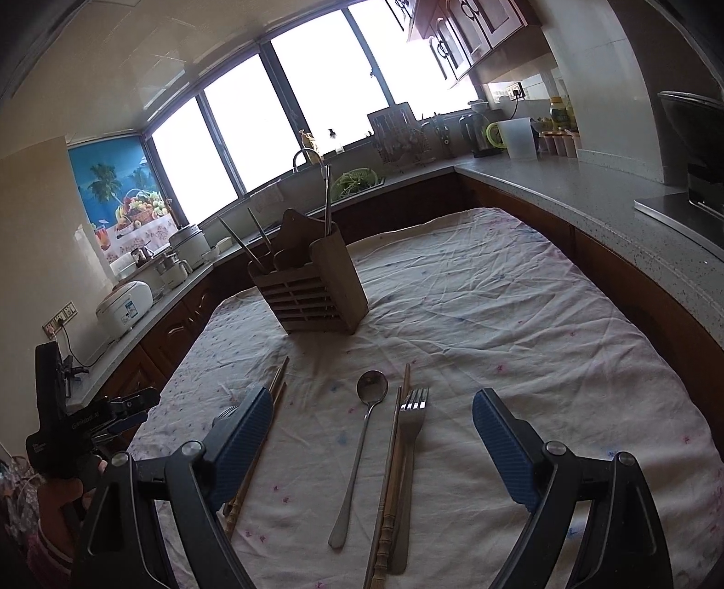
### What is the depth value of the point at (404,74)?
That's 155.5 cm.

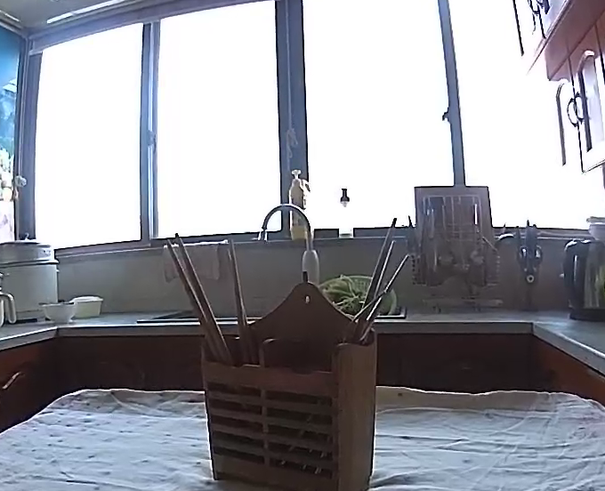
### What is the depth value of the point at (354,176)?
That's 224.5 cm.

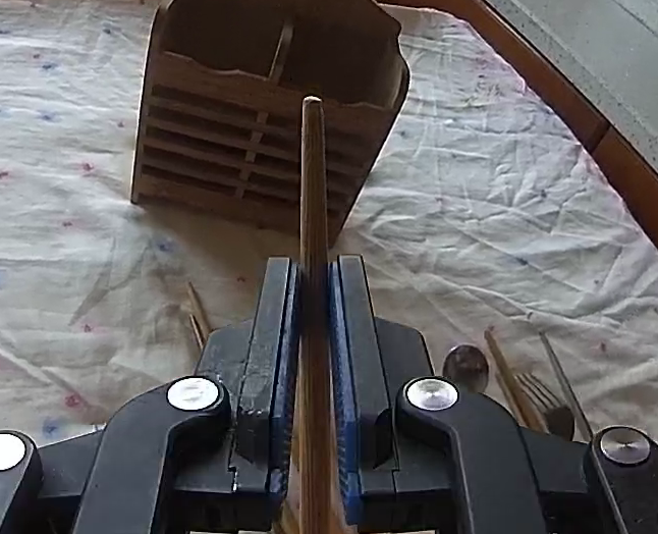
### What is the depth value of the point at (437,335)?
That's 41.3 cm.

